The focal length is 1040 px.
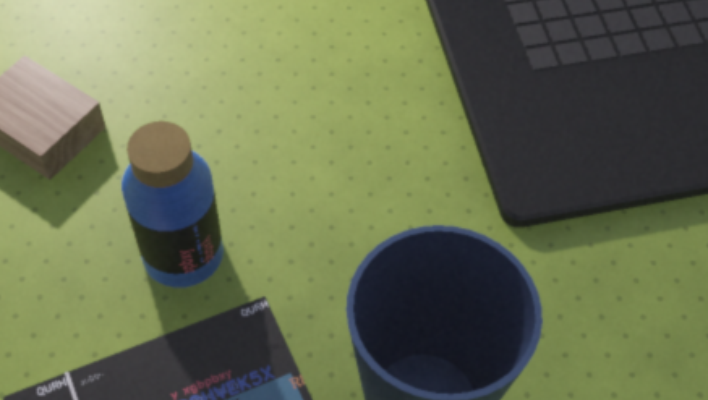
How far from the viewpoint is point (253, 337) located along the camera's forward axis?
0.510 meters

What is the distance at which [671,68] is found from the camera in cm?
63.9

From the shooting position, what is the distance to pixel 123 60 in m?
0.648

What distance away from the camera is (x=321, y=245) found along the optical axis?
579 mm

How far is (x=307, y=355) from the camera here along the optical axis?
54.3 centimetres

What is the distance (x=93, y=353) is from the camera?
0.540m
